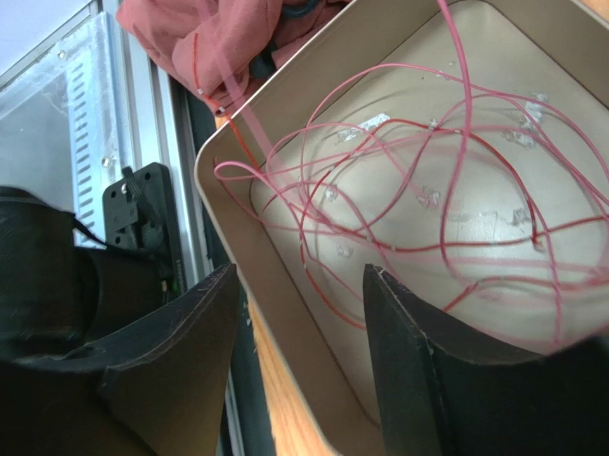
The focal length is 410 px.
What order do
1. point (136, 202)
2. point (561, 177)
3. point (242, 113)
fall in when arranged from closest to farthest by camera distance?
1. point (561, 177)
2. point (242, 113)
3. point (136, 202)

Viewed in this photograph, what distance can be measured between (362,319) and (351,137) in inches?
4.32

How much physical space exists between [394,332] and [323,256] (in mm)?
155

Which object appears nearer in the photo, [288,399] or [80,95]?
[288,399]

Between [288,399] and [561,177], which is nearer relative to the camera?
[561,177]

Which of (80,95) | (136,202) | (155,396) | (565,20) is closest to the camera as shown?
(155,396)

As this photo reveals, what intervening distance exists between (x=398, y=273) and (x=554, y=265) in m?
0.075

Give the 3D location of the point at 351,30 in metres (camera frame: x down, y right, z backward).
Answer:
(-0.104, 0.025, -0.214)

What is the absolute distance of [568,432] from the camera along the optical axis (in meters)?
0.039

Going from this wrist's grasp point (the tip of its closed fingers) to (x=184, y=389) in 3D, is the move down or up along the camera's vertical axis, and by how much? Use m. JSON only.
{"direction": "down", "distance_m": 0.017}

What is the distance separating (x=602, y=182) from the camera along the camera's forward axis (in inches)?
7.43

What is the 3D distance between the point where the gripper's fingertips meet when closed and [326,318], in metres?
0.101

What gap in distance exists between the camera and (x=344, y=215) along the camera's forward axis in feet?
0.812

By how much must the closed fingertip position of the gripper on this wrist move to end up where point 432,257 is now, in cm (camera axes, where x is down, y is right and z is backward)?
(-0.1, 7.1, -7.1)

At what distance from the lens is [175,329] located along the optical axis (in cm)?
8.7

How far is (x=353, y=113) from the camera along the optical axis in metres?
0.254

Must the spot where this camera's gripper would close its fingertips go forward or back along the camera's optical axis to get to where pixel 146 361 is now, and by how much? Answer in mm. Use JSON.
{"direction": "back", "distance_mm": 83}

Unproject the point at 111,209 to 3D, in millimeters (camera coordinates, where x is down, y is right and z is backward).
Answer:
(-15, -157, -330)

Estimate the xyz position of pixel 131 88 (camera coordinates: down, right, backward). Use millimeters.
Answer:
(-124, -154, -361)

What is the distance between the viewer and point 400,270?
22.7cm

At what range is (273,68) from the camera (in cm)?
26.6

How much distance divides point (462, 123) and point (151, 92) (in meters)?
0.258

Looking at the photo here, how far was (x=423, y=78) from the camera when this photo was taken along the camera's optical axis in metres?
0.237

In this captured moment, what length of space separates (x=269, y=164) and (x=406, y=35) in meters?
0.115

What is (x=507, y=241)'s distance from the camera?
204mm

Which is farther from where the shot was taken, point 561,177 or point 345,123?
point 345,123

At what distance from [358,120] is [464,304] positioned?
12.3cm
